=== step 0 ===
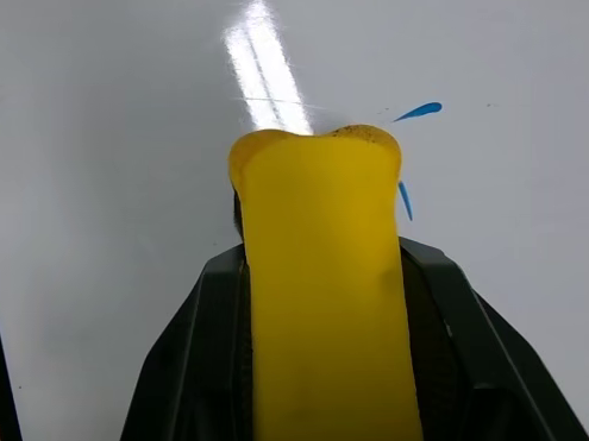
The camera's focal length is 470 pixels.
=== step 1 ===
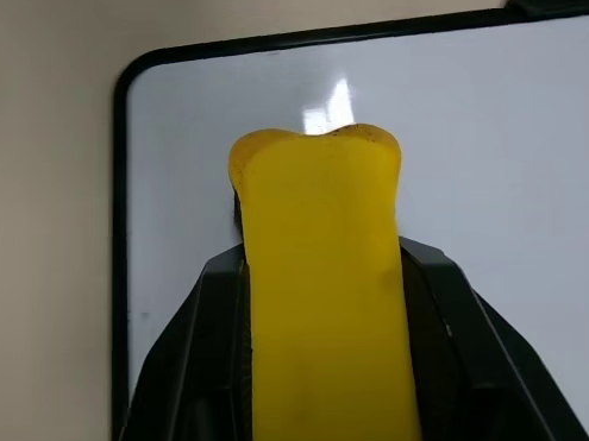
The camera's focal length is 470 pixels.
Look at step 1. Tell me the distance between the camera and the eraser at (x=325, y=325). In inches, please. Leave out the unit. 3.1
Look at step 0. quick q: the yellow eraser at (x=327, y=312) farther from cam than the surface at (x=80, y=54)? no
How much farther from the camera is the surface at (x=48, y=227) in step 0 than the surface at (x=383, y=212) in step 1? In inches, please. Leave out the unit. 0.9
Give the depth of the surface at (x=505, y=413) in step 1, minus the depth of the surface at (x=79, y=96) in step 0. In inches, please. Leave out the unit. -2.2
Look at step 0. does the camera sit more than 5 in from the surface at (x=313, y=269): no
